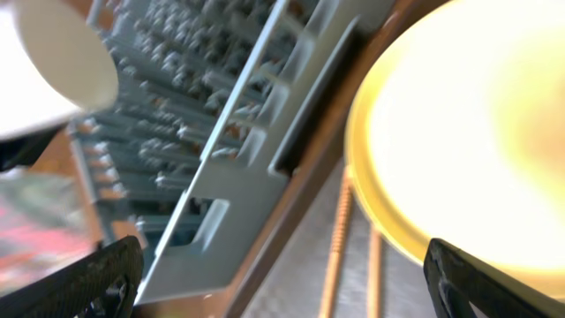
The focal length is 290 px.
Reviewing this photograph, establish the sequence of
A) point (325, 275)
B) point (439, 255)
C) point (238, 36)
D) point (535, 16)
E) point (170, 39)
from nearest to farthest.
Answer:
point (439, 255) < point (535, 16) < point (325, 275) < point (238, 36) < point (170, 39)

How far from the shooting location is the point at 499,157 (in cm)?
17.7

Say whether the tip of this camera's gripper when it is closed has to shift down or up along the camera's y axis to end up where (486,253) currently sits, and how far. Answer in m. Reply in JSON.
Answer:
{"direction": "down", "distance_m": 0.024}

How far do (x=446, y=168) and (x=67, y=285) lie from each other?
0.686ft

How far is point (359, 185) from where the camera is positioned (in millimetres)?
215

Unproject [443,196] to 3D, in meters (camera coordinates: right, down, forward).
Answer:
(0.111, 0.026, 0.193)

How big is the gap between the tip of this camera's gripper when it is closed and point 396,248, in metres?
0.147

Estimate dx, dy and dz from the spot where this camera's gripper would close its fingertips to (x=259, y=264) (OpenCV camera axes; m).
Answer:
(-0.021, 0.074, 0.196)

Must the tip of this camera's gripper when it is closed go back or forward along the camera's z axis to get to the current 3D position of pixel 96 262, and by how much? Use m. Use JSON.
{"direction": "back", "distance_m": 0.018}

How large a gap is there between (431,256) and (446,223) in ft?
0.379

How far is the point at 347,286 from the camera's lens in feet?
0.750

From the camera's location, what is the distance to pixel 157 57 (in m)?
0.494

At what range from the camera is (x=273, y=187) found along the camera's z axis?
0.275m

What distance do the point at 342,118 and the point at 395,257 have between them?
0.121m

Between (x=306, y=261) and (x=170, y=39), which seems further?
(x=170, y=39)

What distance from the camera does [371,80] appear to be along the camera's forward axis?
8.94 inches

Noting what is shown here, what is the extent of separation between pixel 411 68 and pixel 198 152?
27.0 cm

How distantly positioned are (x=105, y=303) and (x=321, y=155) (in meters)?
0.208

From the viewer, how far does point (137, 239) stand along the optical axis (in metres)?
0.095

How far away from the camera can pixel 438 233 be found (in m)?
0.191

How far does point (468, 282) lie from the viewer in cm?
7.4

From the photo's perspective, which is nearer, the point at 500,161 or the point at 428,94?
the point at 500,161

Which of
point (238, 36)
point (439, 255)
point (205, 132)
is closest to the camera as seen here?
point (439, 255)

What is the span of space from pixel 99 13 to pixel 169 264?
0.497 m

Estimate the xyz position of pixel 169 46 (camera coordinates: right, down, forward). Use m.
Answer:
(-0.180, -0.183, 0.467)

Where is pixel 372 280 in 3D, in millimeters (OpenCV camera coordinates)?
(70, 93, 216)

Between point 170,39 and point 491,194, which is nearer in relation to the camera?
point 491,194
